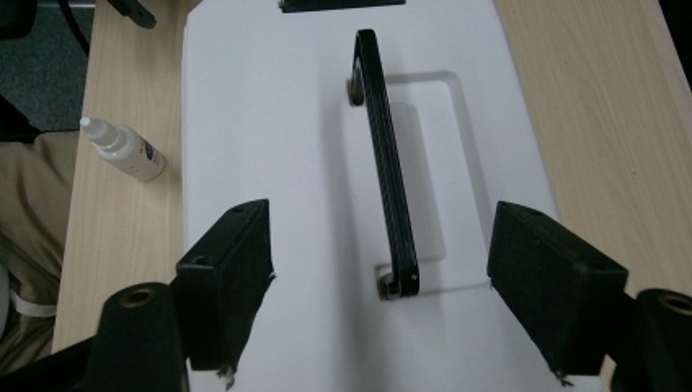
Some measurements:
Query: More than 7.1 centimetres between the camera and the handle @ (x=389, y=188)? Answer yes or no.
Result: yes
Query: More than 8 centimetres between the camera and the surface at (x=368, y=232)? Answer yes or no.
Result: yes
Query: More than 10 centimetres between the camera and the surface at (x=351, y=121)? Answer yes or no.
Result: yes
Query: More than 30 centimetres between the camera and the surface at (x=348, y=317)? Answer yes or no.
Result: no
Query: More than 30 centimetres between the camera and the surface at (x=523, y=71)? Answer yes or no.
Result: yes
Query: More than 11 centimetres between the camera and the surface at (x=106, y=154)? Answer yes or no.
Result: yes
